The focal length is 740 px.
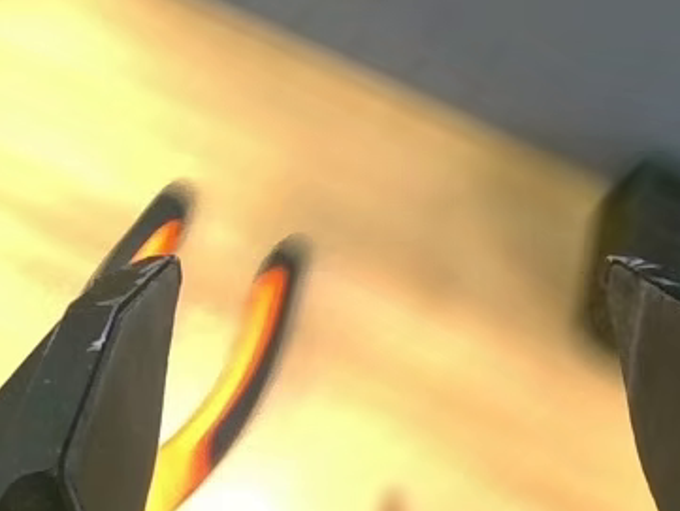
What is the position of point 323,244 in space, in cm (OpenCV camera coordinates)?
(-0.6, -0.4, 25.4)

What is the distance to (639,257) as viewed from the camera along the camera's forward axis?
0.249 metres

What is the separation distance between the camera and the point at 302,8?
0.898 ft

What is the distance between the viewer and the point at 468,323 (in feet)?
0.832

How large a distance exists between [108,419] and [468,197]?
0.211 meters

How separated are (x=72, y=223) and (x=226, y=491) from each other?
0.313ft

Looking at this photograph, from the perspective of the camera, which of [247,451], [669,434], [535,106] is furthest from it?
[535,106]

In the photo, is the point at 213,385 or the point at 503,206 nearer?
the point at 213,385

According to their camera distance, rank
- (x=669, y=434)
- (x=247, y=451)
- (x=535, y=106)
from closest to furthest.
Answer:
(x=669, y=434), (x=247, y=451), (x=535, y=106)

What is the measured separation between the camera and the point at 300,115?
0.279 metres

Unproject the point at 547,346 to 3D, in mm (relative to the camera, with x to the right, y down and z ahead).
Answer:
(72, 31, 258)

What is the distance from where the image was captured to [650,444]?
0.107 meters

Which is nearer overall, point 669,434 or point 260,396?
point 669,434

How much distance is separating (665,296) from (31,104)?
0.217m

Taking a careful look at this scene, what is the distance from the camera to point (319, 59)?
289mm

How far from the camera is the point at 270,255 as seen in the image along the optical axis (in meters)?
0.246

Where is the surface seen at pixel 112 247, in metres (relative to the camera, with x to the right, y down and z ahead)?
(-0.071, -0.003, 0.231)

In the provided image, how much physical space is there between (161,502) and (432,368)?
3.68 inches

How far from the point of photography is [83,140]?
248 mm

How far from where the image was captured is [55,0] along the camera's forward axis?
0.904ft

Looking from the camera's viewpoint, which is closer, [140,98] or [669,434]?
[669,434]

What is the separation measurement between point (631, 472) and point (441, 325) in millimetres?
78

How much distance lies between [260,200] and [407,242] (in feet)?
0.176
